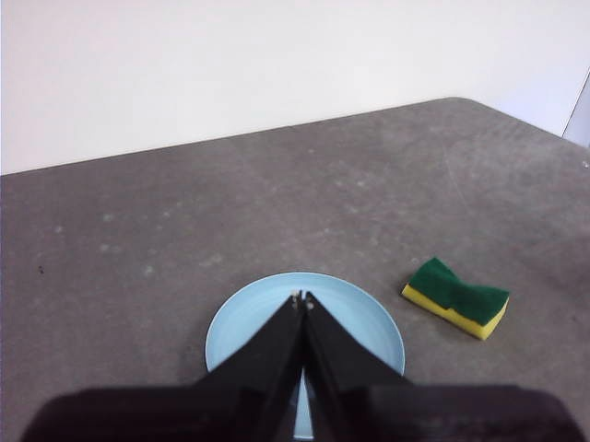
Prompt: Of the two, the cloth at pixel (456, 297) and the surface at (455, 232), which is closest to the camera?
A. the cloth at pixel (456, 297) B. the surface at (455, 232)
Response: A.

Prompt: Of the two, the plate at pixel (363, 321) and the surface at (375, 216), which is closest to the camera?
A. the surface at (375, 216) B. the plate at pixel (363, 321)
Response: B.

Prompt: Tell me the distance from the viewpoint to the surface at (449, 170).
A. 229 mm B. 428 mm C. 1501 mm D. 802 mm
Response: D.

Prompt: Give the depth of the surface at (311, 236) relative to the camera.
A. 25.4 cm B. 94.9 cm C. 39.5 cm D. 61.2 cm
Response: D.

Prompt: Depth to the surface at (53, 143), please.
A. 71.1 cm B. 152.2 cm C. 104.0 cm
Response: A.

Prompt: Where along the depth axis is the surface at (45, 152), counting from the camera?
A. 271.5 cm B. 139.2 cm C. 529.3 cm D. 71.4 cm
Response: D.

